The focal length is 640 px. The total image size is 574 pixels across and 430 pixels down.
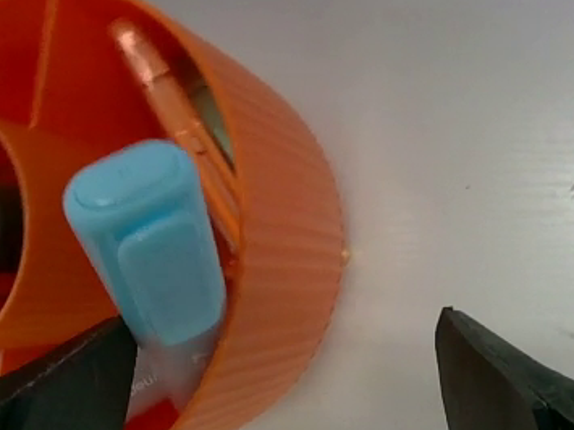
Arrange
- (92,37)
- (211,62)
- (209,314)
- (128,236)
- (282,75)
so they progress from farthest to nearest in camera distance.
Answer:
(282,75), (92,37), (211,62), (209,314), (128,236)

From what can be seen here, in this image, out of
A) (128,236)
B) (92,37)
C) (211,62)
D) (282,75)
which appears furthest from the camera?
(282,75)

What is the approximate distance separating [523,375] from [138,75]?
0.442 feet

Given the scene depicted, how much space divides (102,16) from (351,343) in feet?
0.46

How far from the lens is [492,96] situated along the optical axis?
0.22 metres

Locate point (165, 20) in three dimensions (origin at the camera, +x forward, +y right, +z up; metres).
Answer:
(0.170, -0.032, 0.051)

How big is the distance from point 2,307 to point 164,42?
8.4 cm

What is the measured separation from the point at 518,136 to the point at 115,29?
13.5cm

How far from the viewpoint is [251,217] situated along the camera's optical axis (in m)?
0.16

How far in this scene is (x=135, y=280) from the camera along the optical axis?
12.2 centimetres

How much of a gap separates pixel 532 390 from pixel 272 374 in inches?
4.16

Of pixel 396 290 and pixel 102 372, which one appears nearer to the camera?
pixel 102 372

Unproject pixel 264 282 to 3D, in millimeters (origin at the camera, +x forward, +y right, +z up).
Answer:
(163, -6, -17)

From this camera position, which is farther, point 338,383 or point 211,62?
point 338,383

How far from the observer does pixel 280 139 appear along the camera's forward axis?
0.19 metres

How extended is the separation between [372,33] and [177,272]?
0.510 feet

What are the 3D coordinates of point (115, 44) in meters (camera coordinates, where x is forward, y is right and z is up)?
(0.195, -0.051, 0.051)

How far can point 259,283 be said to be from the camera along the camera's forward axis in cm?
16.0

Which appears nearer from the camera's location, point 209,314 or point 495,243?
point 209,314

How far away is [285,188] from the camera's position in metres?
0.18

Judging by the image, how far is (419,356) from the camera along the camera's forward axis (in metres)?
0.23

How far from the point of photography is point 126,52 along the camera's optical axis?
0.610 ft

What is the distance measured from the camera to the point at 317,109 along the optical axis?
253mm
